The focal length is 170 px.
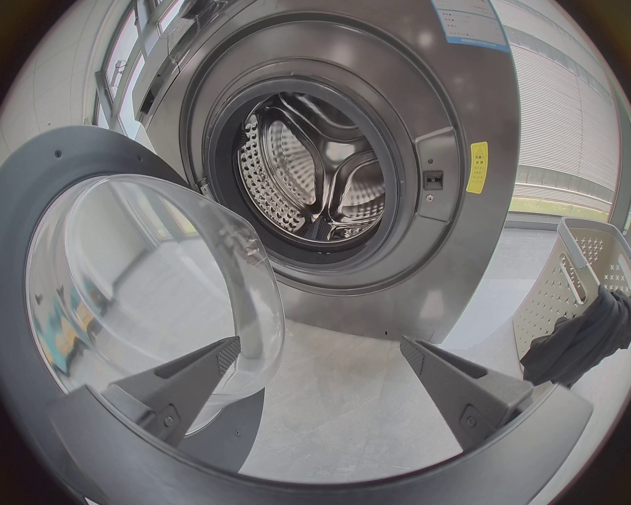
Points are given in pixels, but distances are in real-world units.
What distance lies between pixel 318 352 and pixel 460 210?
52.1 cm

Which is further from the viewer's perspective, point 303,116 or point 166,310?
point 166,310

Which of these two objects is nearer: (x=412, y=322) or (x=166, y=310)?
(x=412, y=322)

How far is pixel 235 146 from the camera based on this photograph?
9.91 inches

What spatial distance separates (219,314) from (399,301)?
80.7 centimetres

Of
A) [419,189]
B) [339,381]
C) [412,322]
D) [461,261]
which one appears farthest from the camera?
[339,381]

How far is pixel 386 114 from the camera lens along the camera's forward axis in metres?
0.130

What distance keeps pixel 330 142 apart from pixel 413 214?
1.105 feet

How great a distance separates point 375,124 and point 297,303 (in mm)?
436

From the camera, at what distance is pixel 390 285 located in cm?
28.5

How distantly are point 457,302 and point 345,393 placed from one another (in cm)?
36.4

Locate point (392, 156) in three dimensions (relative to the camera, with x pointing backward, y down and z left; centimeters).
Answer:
(-15.6, -10.2, -8.1)

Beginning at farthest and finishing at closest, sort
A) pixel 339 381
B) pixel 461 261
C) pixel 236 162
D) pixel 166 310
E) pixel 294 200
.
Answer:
1. pixel 166 310
2. pixel 294 200
3. pixel 339 381
4. pixel 236 162
5. pixel 461 261

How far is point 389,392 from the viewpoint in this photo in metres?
0.346

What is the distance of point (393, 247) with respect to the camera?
234 millimetres

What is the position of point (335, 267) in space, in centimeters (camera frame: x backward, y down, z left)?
(-31.0, 2.6, -3.4)

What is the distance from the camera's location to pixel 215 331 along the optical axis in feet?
2.205

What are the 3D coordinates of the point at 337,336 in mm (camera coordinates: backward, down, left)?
(-518, 270, -68)

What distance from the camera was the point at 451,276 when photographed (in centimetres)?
22.0

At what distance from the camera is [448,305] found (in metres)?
0.265

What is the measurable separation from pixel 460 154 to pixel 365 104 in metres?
0.104

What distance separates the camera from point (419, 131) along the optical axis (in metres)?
0.128

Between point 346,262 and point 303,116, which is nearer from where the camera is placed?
point 346,262
